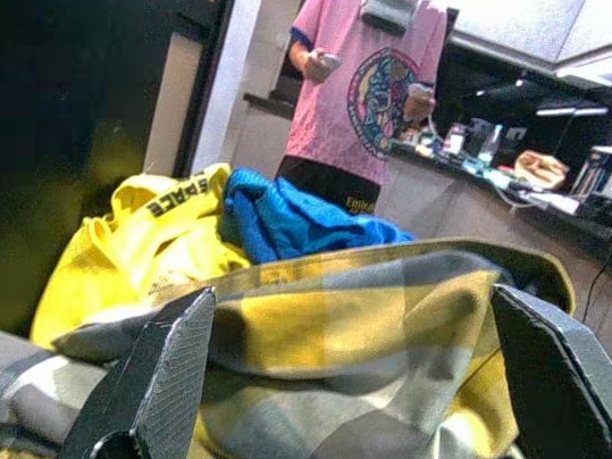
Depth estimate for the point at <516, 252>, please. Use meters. 0.189 m
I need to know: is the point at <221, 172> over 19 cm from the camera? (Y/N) Y
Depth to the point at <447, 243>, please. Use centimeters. 19.8 cm
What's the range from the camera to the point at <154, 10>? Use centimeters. 35.5 cm
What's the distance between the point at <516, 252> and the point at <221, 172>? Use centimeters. 32.1 cm
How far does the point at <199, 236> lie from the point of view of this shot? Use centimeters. 40.5 cm
